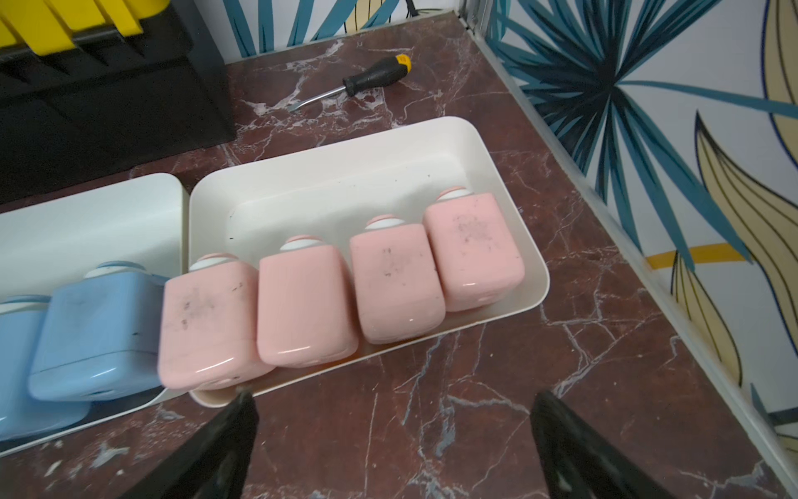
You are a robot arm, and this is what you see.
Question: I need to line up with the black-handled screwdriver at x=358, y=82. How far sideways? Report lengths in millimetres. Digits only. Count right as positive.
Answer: -45

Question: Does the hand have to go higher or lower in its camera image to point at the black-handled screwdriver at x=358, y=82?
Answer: up

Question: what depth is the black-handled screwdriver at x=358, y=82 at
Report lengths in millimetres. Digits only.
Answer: 343

